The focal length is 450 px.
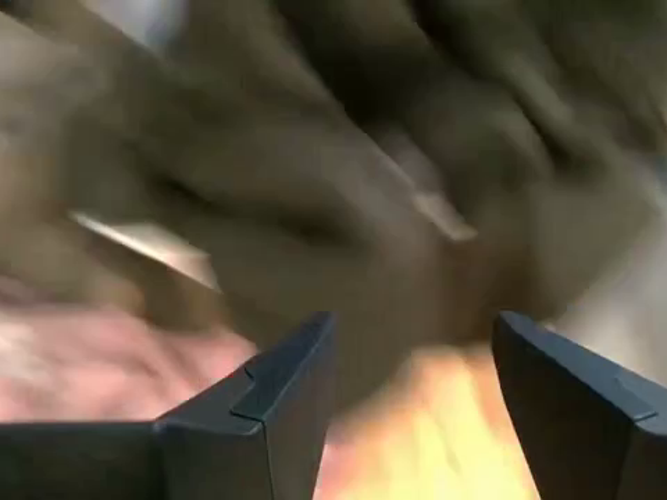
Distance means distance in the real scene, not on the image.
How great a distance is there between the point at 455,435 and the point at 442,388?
0.04 m

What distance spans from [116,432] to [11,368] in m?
0.37

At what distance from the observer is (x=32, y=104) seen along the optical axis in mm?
393

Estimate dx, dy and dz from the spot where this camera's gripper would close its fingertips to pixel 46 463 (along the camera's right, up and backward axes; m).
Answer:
(-0.044, 0.001, 0.069)

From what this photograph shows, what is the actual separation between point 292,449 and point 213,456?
0.091 feet

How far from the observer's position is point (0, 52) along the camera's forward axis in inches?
15.58

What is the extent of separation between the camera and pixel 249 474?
0.182ft

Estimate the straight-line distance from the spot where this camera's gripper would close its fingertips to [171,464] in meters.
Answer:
0.08

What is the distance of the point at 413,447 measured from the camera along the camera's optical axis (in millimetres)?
384

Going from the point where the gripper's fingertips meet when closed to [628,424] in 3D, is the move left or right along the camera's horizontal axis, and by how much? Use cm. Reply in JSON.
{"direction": "right", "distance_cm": 1.8}

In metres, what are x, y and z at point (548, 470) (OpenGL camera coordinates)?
(0.038, -0.039, -0.077)

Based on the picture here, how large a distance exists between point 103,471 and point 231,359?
35.2cm

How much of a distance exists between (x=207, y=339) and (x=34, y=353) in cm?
11.7

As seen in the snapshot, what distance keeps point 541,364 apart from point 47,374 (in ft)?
1.14

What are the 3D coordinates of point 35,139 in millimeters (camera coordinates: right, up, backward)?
(-246, 92, -396)

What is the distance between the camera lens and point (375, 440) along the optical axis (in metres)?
0.38

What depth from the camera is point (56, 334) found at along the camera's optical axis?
0.35 m

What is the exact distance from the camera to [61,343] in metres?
0.34

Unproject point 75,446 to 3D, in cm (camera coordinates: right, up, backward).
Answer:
(-2.1, -1.6, -3.8)

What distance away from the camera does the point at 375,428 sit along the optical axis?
0.39m

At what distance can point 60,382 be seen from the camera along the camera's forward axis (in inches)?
12.76
